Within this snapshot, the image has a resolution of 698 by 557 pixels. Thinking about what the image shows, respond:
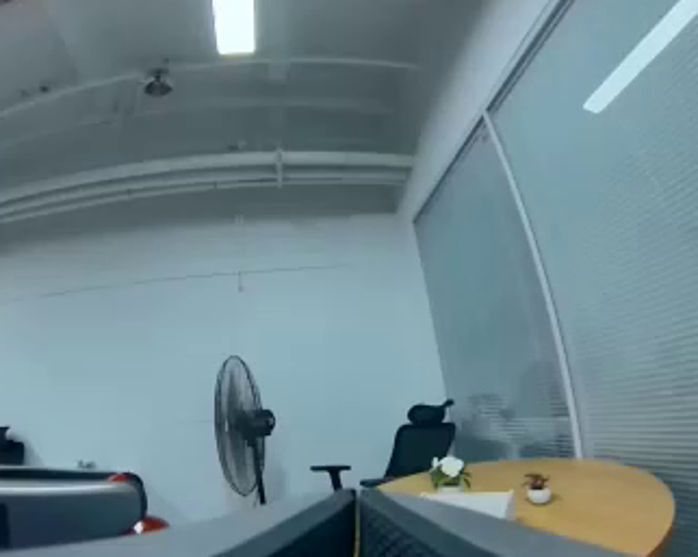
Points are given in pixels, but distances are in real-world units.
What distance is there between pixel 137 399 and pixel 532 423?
248.3 cm

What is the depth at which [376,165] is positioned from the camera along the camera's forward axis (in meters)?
2.482

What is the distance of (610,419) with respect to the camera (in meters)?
0.872

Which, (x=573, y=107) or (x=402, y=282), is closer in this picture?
(x=573, y=107)

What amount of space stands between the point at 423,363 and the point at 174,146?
9.077 ft

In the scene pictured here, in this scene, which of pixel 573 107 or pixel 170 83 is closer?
pixel 573 107

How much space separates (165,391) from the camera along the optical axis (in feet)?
6.743

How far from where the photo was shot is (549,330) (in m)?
1.209

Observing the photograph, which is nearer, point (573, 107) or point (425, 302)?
point (573, 107)

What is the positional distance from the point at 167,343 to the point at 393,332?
1.668 m

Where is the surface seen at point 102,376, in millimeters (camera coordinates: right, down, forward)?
(-1835, 660, 2037)

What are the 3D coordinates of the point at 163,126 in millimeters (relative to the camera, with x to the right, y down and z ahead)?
(-1679, -1420, 2718)

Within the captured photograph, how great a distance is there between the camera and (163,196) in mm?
2739

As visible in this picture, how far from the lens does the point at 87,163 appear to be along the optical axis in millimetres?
2527

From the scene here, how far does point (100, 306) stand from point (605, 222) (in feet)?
10.310

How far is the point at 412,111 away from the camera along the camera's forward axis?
2435mm

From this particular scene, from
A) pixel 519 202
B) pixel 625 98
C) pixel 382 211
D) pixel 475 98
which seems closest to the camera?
pixel 625 98

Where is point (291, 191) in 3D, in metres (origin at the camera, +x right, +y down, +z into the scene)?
(-0.505, -0.769, 2.871)

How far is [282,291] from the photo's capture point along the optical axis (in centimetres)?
245.1

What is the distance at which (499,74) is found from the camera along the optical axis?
1394 mm

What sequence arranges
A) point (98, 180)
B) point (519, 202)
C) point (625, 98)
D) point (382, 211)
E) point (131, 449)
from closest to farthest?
point (625, 98) < point (519, 202) < point (131, 449) < point (98, 180) < point (382, 211)

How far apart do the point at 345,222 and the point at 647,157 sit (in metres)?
2.210

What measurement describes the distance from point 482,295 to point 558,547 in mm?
1767
